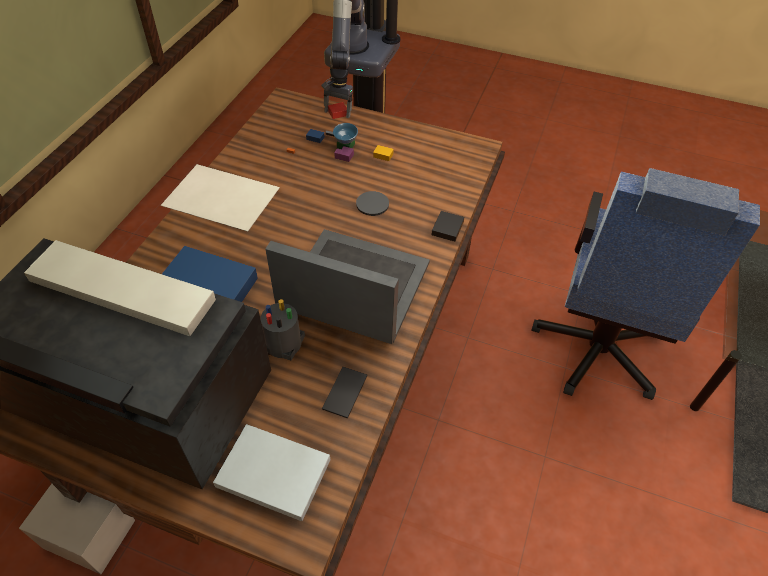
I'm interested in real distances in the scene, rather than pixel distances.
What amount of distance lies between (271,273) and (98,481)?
0.810 m

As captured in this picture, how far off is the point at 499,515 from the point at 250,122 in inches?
80.62

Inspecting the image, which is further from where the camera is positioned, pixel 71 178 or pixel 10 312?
pixel 71 178

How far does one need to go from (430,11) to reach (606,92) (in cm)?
142.6

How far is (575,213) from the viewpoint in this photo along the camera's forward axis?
3.732 m

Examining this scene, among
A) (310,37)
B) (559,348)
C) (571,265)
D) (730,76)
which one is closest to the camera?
(559,348)

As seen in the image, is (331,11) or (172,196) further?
(331,11)

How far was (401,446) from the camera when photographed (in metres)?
2.781

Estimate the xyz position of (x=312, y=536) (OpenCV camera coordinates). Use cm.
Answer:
(-19.9, 69.2, 179.3)

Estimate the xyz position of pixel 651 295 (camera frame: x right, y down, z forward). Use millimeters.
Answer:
(988, 28, 2376)

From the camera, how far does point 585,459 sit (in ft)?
9.048

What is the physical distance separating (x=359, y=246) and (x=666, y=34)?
312.0 centimetres

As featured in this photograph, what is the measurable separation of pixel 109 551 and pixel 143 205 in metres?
1.977

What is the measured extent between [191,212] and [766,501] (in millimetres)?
2622

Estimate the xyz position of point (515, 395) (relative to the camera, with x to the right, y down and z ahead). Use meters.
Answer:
(0.603, 0.493, 2.952)

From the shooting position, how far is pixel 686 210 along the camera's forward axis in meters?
2.037

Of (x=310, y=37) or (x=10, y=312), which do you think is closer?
(x=10, y=312)

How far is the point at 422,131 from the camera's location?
9.766 ft

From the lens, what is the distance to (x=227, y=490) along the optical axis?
73.09 inches

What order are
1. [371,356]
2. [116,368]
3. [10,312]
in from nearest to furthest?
[116,368]
[10,312]
[371,356]

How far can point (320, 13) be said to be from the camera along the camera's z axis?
5145mm

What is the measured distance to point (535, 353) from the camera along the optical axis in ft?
10.178

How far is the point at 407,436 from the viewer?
281.1cm
